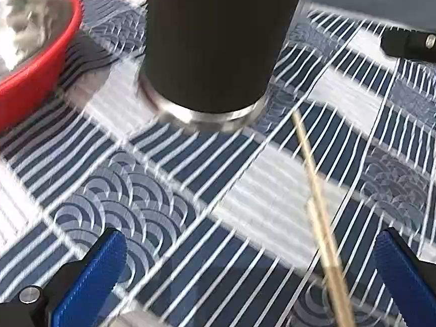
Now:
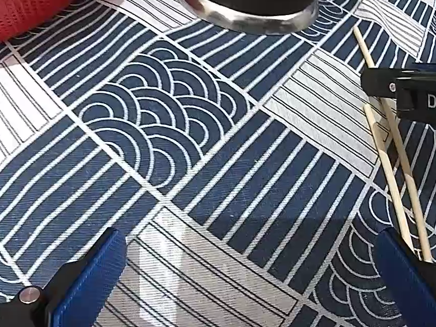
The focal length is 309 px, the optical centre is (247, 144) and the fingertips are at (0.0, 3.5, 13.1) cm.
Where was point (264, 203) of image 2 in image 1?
[211, 299]
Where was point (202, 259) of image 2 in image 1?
out of view
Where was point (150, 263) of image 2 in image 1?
out of view
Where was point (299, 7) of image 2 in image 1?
[251, 101]
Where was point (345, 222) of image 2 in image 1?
[283, 311]
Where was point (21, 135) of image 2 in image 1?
[6, 234]
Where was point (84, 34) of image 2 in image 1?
[56, 134]
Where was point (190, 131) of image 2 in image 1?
[146, 239]
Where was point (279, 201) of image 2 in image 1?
[224, 297]
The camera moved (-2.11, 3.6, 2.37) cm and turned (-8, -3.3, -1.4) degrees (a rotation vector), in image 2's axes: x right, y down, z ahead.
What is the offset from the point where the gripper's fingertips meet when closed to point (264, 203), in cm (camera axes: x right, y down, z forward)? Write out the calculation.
Match in image 1: (211, 299)
Lens distortion: too large to triangulate
Estimated depth: about 14.4 cm
Right of the camera = (x - centre x) * depth / focal length = (264 - 247) * 14.4 / 309 = 0.8 cm
Down from the camera = (y - centre y) * depth / focal length = (203 - 144) * 14.4 / 309 = 2.7 cm
From the fingertips = (right, down, depth) - fingertips = (0.8, 2.7, 14.4) - (0.0, 3.5, 13.1) = (0.8, -0.8, 1.3) cm
Between the fingers? maybe
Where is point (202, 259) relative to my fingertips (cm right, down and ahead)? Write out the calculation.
Match in image 1: out of view, so can't triangulate
Estimated depth: about 12.5 cm
Right of the camera: about -1.9 cm
Down from the camera: about 4.9 cm
From the fingertips = (right, down, depth) - fingertips = (-1.9, 4.9, 12.5) - (0.0, 3.5, 13.1) = (-1.9, 1.4, -0.6) cm
Between the fingers? maybe
